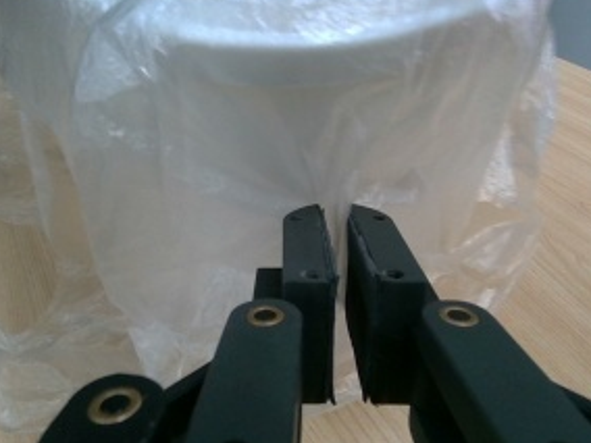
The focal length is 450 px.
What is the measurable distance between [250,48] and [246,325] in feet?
0.188

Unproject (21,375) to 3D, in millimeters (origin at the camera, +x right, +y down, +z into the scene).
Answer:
(-114, 64, 187)

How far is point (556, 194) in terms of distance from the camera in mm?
304

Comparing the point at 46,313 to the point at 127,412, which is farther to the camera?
the point at 46,313

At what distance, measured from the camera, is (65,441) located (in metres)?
0.047

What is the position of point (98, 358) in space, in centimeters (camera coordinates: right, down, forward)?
(-8.3, 5.8, 19.2)

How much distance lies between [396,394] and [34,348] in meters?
0.179

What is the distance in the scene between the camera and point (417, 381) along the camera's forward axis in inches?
2.81

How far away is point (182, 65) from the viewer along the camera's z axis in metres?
0.095

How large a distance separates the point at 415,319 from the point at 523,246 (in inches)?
8.54

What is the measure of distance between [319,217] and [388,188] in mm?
33

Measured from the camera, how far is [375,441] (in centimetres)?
17.9

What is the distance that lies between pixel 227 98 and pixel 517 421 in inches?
3.09

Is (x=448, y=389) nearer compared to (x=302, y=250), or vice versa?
(x=448, y=389)

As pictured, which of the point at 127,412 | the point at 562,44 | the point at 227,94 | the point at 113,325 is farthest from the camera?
the point at 562,44

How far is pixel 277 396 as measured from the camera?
0.052 meters

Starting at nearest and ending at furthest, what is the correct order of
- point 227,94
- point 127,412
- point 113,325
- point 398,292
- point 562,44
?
point 127,412 → point 398,292 → point 227,94 → point 113,325 → point 562,44

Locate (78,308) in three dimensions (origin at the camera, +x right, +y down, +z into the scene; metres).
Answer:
(-0.102, 0.041, 0.212)

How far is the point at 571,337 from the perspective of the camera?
0.219 m

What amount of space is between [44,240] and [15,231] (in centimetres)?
2.0

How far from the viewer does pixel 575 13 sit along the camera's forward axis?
5.204 feet

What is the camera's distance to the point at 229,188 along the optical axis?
10.8 cm

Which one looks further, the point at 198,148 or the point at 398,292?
the point at 198,148
